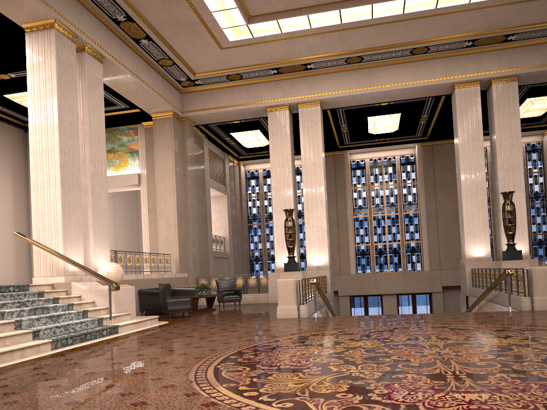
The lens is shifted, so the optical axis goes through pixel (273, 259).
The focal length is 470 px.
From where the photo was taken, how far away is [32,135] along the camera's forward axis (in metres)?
9.72

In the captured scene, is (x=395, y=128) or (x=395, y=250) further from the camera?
(x=395, y=250)

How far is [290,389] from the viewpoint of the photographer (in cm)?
381

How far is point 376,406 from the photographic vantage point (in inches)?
127

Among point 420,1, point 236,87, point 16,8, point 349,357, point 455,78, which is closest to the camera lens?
point 349,357

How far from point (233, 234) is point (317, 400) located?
17.9 m

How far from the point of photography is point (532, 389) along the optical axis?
3444 millimetres

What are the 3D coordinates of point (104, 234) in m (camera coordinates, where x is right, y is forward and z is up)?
(-3.96, 11.02, 0.57)

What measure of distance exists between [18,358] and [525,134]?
21.0 m

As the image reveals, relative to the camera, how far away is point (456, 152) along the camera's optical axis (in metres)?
14.4

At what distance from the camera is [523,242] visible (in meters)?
13.6

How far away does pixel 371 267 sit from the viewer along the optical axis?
21733 millimetres

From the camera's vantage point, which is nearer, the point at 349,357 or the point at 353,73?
the point at 349,357

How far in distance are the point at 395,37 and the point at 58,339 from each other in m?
11.6

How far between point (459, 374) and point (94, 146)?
956cm

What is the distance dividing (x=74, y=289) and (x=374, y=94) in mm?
10546

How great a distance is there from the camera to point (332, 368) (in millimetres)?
4559

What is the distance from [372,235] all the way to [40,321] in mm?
16671

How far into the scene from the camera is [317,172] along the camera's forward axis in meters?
14.9

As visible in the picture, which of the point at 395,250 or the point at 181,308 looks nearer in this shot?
the point at 181,308

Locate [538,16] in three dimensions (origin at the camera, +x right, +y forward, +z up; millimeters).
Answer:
(6948, 12329, 6362)

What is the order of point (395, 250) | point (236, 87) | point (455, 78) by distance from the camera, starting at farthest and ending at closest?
point (395, 250) > point (236, 87) > point (455, 78)

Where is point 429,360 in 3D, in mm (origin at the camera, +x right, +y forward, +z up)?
(1548, 4679, -1011)
